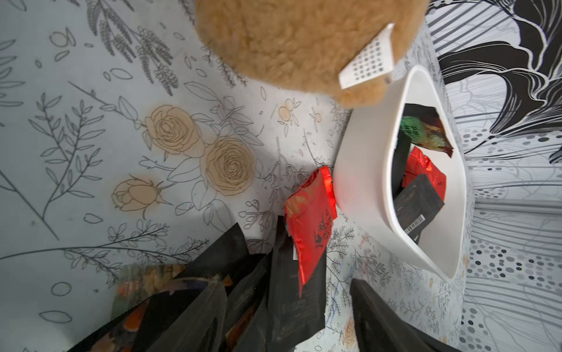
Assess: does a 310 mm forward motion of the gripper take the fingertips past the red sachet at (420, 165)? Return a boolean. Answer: True
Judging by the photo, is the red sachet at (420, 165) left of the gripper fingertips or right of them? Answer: Right
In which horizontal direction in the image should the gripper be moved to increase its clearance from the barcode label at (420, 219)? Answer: Left
